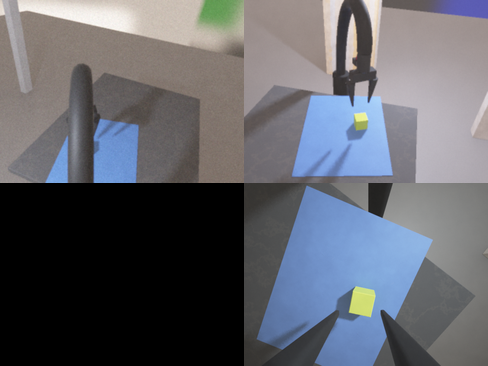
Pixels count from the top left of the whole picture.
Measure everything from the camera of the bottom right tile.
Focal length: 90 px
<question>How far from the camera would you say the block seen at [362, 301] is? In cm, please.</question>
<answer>Somewhere near 20 cm.</answer>
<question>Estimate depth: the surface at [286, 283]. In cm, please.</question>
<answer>25 cm or so.</answer>
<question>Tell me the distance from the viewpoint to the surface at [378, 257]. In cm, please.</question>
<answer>Around 24 cm.</answer>
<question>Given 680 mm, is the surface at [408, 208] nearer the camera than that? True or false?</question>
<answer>false</answer>
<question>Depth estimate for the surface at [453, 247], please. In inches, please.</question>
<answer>Around 39 in.</answer>
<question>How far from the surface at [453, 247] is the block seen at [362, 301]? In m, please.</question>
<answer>roughly 1.26 m</answer>
